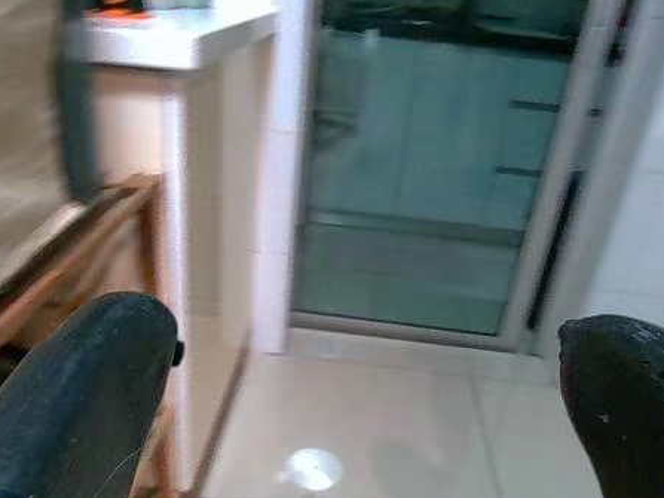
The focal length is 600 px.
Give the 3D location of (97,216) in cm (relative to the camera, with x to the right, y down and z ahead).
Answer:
(-22.8, -3.1, 57.6)

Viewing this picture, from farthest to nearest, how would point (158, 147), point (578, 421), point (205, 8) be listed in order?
point (205, 8) → point (158, 147) → point (578, 421)

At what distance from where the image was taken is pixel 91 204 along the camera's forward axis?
0.562m

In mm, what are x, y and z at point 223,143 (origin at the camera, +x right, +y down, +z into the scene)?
(-158, -152, 874)

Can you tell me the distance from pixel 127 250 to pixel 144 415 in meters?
0.668

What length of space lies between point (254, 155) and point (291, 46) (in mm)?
204

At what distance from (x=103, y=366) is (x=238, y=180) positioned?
940 millimetres

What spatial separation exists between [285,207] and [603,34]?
67.2cm

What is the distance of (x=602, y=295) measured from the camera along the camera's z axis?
1.189 meters

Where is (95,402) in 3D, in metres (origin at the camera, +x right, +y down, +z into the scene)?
(-0.028, 0.018, 0.070)

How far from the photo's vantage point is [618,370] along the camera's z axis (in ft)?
0.272

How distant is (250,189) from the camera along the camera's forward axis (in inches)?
43.16

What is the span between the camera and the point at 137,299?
0.091 m

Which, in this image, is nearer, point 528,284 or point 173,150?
point 173,150

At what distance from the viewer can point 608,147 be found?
3.832 ft

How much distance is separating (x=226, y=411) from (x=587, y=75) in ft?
3.111

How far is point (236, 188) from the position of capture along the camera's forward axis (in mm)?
991

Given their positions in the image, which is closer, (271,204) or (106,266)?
(106,266)

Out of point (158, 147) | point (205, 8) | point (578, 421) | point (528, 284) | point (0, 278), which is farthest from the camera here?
point (528, 284)

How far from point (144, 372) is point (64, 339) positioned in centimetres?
1.6

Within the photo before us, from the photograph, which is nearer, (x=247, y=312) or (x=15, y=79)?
(x=15, y=79)

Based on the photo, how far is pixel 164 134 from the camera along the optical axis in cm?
68.7

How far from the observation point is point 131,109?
0.675 metres
